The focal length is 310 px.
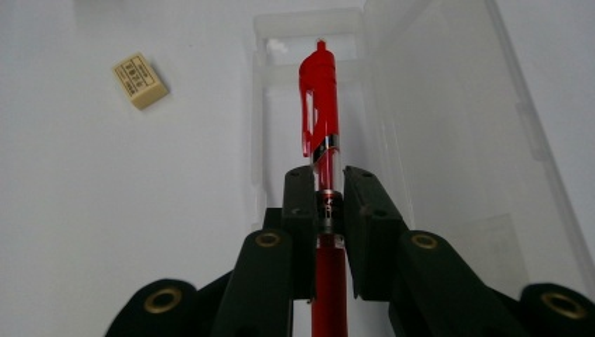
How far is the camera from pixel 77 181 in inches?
7.49

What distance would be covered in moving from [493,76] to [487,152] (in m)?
0.056

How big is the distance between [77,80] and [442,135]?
253mm

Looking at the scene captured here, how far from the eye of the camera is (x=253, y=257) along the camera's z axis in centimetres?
6.2

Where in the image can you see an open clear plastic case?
(281, 98)

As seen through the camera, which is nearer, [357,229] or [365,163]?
[357,229]

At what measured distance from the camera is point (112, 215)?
18.1 cm

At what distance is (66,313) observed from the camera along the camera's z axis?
0.164 meters

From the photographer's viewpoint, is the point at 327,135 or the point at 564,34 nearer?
the point at 327,135

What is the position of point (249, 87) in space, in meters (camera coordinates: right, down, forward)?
(-0.033, -0.055, 0.207)

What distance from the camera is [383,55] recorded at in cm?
21.0

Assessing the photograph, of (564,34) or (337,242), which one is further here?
(564,34)

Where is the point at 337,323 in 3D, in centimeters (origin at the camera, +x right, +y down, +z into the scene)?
(1.1, 4.2, 8.2)

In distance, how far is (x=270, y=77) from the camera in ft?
0.685

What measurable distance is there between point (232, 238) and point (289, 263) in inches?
4.69

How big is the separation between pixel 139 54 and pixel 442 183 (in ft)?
0.697

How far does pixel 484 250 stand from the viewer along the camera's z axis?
16.2cm

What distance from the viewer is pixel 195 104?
0.205 m

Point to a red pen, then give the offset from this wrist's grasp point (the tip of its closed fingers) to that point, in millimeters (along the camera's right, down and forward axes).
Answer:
(319, 114), offset (-1, -25, -9)
